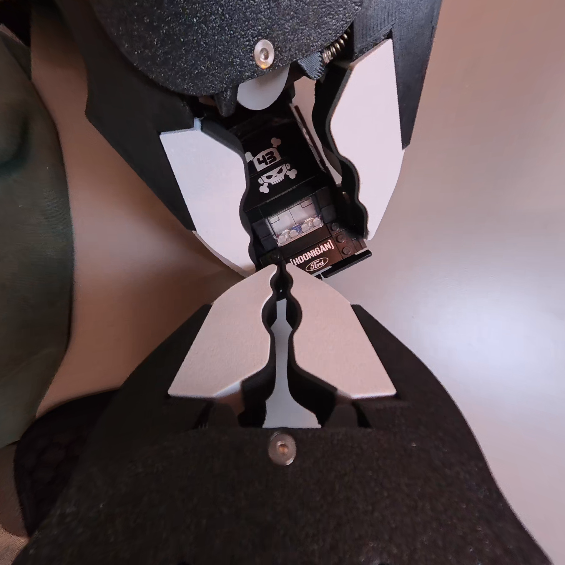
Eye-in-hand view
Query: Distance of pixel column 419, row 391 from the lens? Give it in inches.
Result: 2.5 in
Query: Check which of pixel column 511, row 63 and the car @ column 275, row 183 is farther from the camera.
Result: pixel column 511, row 63
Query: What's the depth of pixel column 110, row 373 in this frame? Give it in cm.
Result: 18.8 cm
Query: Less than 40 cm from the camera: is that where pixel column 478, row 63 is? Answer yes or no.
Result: yes
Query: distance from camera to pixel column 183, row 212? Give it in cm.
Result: 10.0 cm
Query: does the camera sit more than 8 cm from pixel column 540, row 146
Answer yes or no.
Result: yes
